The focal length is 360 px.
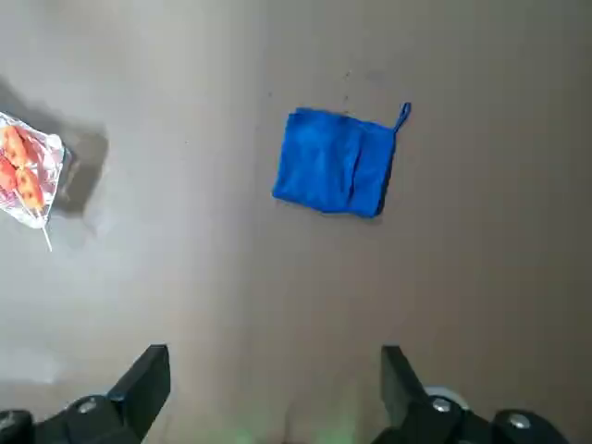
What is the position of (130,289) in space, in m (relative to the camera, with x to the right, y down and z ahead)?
(-0.291, 0.116, 0.623)

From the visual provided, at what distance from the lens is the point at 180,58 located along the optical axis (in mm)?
553

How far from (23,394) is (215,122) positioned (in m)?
0.625

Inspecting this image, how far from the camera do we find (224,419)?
25.92 inches

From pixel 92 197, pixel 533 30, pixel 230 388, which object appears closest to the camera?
pixel 533 30

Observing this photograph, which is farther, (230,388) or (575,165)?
(230,388)

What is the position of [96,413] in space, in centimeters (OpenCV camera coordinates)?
(-5.2, 4.9, 9.2)

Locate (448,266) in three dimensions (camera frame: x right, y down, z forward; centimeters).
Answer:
(24.9, 7.1, 58.9)

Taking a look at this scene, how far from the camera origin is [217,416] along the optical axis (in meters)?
0.658

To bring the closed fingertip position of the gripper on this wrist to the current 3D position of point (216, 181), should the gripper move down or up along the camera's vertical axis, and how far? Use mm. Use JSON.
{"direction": "up", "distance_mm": 123}

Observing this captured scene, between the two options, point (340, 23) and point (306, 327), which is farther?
point (306, 327)

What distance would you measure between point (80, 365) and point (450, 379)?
667mm

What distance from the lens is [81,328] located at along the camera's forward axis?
64.1 cm

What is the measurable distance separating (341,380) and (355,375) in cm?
2.7

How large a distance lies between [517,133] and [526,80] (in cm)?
7.9

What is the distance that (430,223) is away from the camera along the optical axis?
578 mm

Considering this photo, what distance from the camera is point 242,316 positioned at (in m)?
0.621

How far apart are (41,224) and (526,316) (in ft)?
2.680

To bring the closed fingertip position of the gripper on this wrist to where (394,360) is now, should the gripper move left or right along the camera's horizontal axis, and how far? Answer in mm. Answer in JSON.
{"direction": "right", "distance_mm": 42}

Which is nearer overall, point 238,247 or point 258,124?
point 258,124

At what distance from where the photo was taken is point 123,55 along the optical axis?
0.556 meters

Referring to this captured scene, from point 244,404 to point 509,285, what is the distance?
506mm

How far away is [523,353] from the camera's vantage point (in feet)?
1.992

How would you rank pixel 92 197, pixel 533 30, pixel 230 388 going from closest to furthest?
pixel 533 30 < pixel 92 197 < pixel 230 388

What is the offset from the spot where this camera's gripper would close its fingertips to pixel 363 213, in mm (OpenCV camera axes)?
(114, -71, 412)

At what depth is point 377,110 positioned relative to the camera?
0.552m

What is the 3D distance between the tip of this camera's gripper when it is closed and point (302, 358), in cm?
50.8
